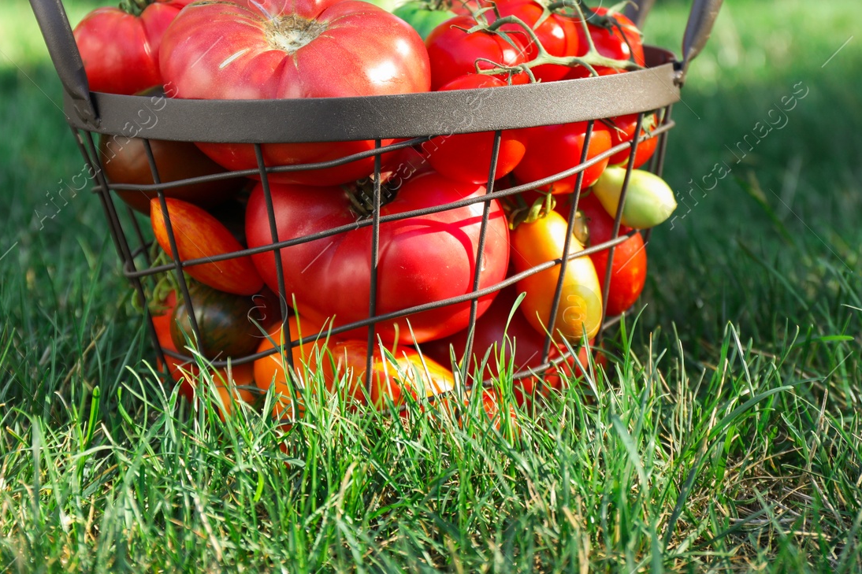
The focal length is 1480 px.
The distance between the camera and the point at <264, 70> comes out to 603mm.
The distance separating the tomato at <291, 61> and the metal wire basket at <380, 131> is roughly 55mm.
The green tomato at <638, 196> is at a depth of 672mm.
Seen from the camera, the orange tomato at <546, 281> lies at a depth of 654mm.
The brown metal handle at <53, 23> appears at a camera distance of 593mm.
The green tomato at <638, 196> and the brown metal handle at <53, 23> sit about 269mm from each other.
Measured from the camera, the basket metal rim is 577mm away.
The tomato at <291, 61> lies at roughly 605mm from the camera.
